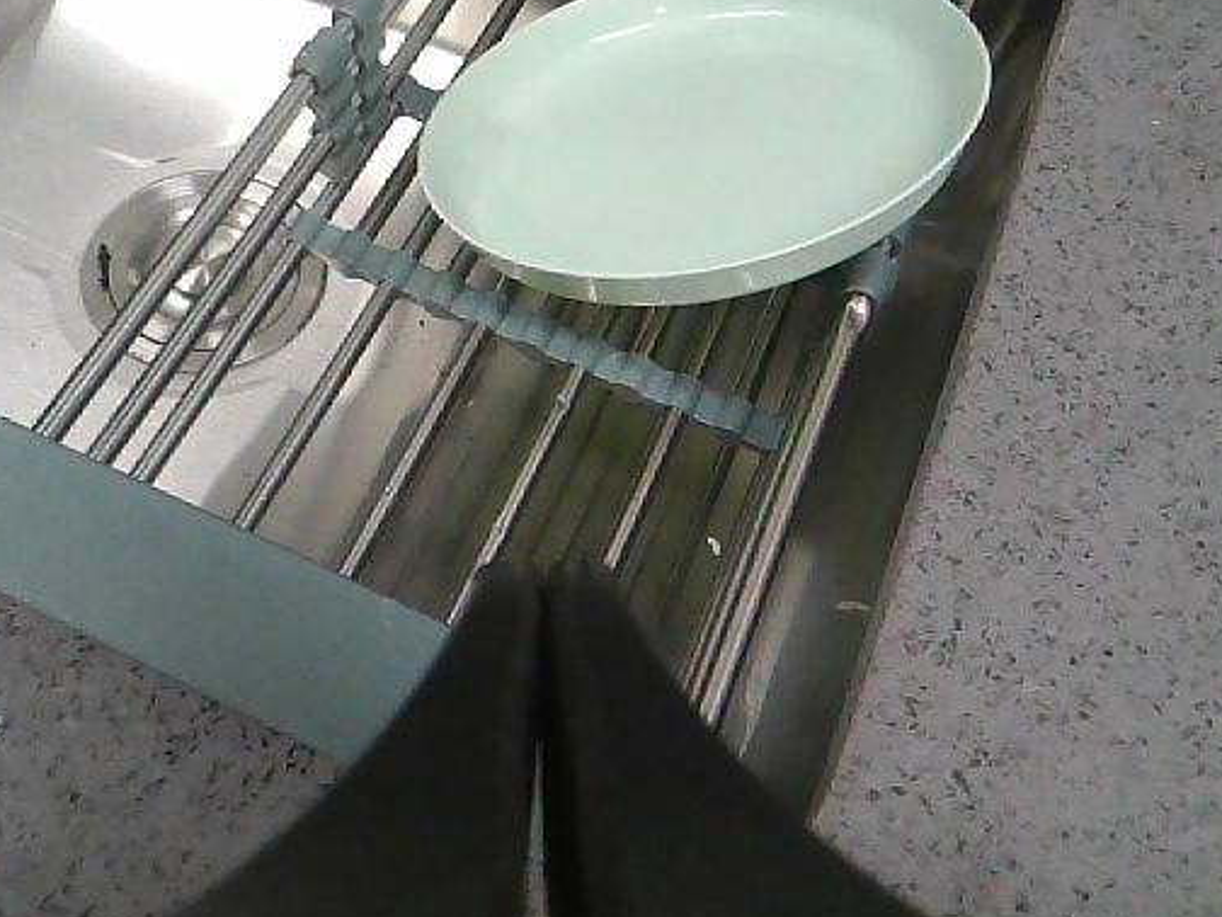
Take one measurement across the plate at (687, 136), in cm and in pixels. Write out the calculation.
Physical size ~ 17.6 cm
Endpoints: (432, 201), (987, 62)
Size in the image = sqrt((987 - 432)**2 + (201 - 62)**2) = 572 px
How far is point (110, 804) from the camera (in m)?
0.252
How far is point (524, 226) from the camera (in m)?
0.390
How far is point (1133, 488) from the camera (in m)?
0.305
